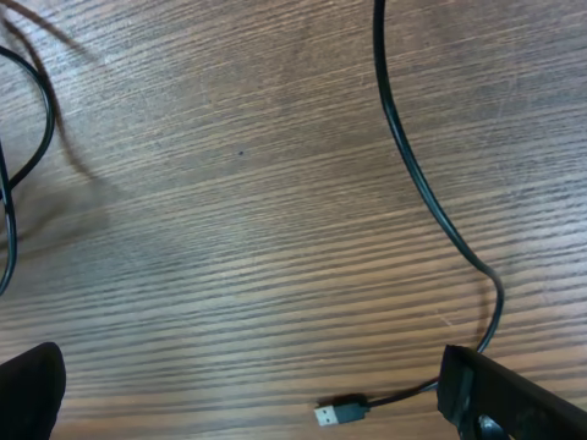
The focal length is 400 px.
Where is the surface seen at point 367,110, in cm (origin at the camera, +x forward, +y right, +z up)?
(16.8, 3.0, 4.6)

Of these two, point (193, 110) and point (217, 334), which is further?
point (217, 334)

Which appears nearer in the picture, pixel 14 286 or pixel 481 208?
pixel 481 208

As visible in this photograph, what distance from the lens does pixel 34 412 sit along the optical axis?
0.256 ft

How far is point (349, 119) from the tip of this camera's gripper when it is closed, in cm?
11.3

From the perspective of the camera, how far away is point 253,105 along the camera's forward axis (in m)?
0.169

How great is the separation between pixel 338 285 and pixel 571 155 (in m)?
0.117

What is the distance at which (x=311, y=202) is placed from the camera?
190 mm

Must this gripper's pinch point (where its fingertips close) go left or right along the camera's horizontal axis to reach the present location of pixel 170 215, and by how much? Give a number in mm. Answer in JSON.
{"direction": "left", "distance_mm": 54}

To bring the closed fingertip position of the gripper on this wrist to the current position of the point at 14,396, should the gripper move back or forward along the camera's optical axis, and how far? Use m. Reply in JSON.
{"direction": "back", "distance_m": 0.024}

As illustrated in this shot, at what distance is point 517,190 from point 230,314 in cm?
15.7

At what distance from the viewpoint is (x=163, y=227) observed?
7.94 inches

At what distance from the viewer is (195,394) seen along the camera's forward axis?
10.40 inches

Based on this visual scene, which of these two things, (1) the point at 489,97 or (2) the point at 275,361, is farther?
(2) the point at 275,361

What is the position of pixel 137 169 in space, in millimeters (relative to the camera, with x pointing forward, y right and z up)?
(186, -76, 25)

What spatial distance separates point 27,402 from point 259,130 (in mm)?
131

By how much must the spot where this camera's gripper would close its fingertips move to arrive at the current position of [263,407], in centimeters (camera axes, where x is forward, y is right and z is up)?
(17.1, -1.2, -9.2)

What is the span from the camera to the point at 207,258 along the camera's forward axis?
8.23 inches

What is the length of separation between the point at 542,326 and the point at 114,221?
231 mm

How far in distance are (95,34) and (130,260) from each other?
4.52 inches

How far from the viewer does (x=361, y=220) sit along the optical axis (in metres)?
0.193

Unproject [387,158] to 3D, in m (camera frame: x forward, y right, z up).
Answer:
(0.178, 0.040, 0.027)

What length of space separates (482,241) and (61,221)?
214 mm

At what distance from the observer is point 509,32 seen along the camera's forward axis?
152 millimetres

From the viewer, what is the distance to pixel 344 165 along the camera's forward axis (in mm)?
181

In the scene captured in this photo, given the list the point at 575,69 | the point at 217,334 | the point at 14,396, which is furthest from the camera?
the point at 217,334

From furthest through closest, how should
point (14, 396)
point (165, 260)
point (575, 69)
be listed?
point (165, 260) > point (575, 69) > point (14, 396)
